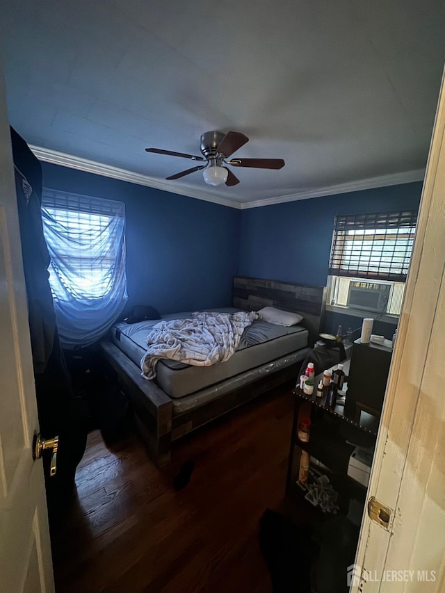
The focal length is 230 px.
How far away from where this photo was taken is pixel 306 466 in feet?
5.09

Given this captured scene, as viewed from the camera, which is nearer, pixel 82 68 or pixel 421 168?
pixel 82 68

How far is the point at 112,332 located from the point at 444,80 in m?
3.11

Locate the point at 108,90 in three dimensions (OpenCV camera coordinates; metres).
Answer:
(-0.69, -1.26, 1.42)

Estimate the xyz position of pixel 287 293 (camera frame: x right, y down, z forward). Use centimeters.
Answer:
(100, -5, 358)

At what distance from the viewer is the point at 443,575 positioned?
1.50 feet

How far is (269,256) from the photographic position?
3.86 meters

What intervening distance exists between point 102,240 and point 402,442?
306cm

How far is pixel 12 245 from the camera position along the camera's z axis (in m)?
0.62

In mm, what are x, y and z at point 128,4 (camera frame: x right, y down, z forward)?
(-375, -1172, 934)

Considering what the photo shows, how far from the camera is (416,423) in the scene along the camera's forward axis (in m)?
0.49

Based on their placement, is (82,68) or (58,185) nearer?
(82,68)

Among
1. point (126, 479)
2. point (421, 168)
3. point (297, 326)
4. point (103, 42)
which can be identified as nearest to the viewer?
point (103, 42)

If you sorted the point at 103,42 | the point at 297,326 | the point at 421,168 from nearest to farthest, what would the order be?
the point at 103,42, the point at 421,168, the point at 297,326

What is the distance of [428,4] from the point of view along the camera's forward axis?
871 millimetres

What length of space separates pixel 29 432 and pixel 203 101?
187cm

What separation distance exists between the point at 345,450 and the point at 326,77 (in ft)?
6.73

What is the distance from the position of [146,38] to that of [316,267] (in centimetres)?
288

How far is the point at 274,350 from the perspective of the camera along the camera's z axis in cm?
267

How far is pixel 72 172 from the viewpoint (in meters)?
2.55

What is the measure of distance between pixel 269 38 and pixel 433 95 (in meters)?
1.00

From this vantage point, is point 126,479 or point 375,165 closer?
point 126,479

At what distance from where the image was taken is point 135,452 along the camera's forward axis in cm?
190
